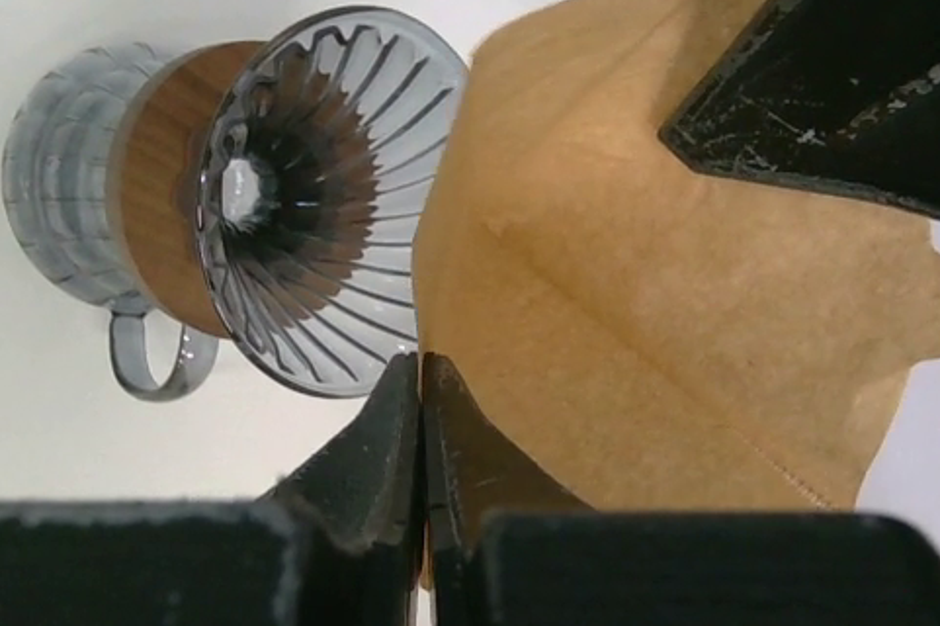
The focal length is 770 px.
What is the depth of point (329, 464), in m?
0.091
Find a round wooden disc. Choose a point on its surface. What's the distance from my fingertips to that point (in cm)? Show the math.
Where the fingertips would meet: at (414, 359), depth ≈ 14.9 cm
Round wooden disc: at (155, 157), depth ≈ 23.4 cm
Forward = object depth - fingertip depth = 23.4 - 14.9 = 8.5 cm
Right of the fingertips ≈ -7.9 cm
Down from the fingertips ≈ -5.2 cm
Distance = √(forward² + right² + down²) = √(8.5² + (-7.9)² + (-5.2)²) = 12.7 cm
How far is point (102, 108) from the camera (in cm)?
27.3
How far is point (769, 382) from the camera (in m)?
0.152
